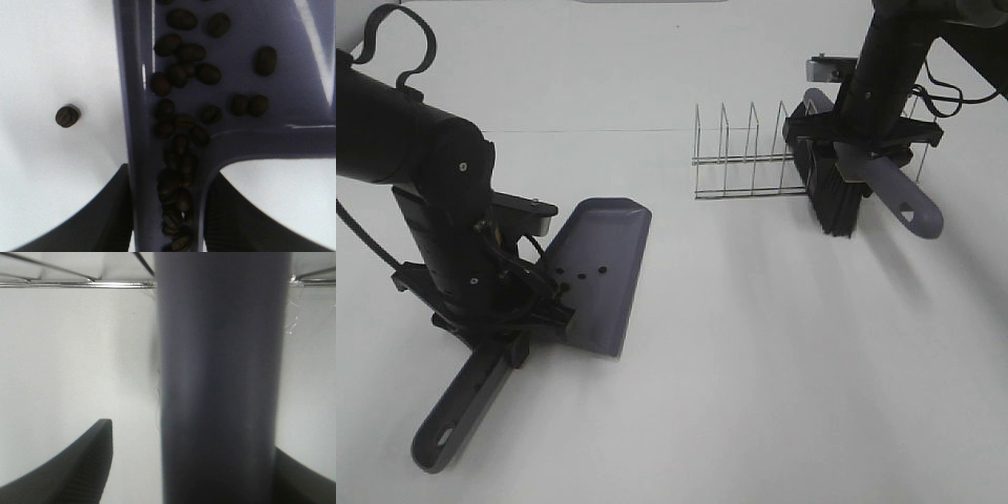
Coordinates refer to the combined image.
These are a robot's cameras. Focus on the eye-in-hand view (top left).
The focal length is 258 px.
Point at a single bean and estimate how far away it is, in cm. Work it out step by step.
Pixel: (67, 116)
Opposite edges: (59, 125), (75, 106)
Apparent span = √((75 − 59)² + (125 − 106)²) = 25 px
Real span ≈ 1.1 cm
Distance from the camera = focal length × real span ÷ apparent span = 258 × 1.1 ÷ 25 = 11.4 cm
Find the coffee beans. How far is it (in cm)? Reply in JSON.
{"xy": [178, 136], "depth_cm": 11.8}
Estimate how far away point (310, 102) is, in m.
0.115
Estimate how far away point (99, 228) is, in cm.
6.9
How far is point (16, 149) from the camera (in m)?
0.131
